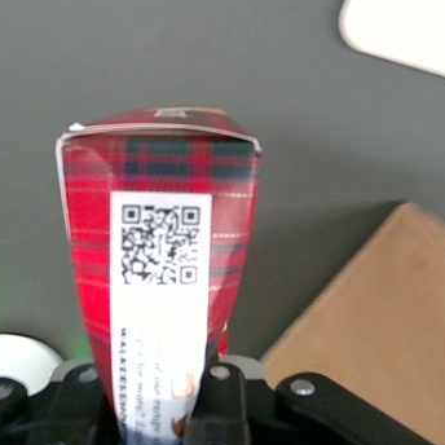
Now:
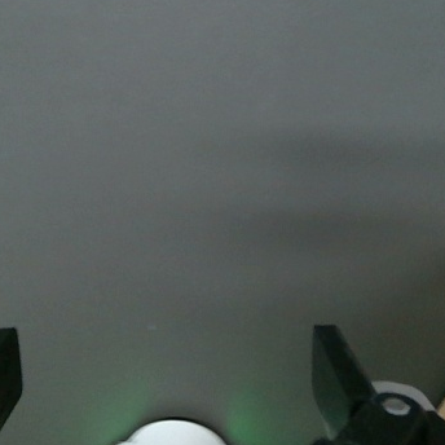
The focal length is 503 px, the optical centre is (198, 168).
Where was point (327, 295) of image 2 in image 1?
hidden
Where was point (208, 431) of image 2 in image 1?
[46, 348]
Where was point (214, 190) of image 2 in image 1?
[81, 113]
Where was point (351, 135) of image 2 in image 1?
[222, 83]
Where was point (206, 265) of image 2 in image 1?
hidden
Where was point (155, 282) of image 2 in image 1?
[12, 196]
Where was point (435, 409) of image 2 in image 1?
[261, 359]
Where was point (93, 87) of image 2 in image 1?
out of view
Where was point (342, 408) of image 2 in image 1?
on the gripper
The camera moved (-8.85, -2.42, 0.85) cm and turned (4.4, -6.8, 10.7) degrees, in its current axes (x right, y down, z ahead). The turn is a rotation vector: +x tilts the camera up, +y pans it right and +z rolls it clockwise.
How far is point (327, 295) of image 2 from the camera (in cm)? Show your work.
Match in image 1: hidden, so can't triangulate
Depth by eye ≈ 61.4 cm
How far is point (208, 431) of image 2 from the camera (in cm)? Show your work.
Match in image 1: (46, 348)
Lens distortion: small
Corrected for the turn = (46, 348) rotated by (-4.4, 6.8, -10.7) degrees = (145, 408)
Parallax in x = 145 − 208 = -63 px
Pixels from centre = 145 − 198 = -53 px
Depth = (focal length × move right − pixels from centre × move ahead) / parallax = (503 × (-8.85) − (-53) × 0.85) / (-63) = (-4451.55 − (-45.05)) / (-63) = -4406.5 / (-63) = 69.9 cm
